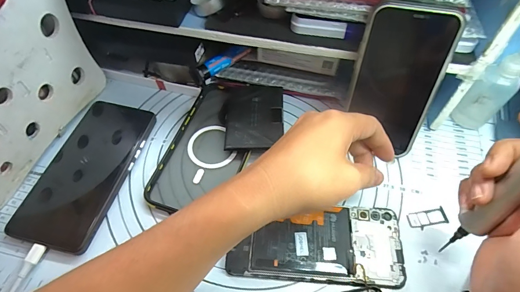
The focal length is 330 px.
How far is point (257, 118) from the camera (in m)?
0.36
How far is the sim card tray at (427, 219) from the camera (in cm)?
31.1
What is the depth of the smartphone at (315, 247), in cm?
29.5
